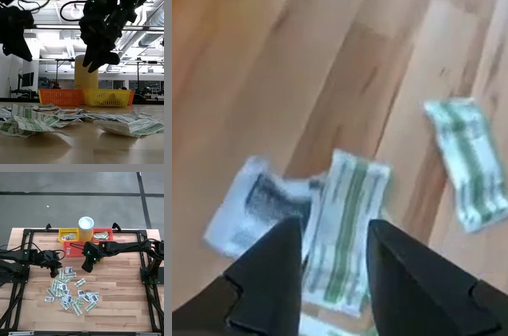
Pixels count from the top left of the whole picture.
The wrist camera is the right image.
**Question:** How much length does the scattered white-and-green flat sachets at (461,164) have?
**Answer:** approx. 7.9 centimetres

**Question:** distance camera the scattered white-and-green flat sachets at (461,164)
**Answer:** approx. 27.2 centimetres

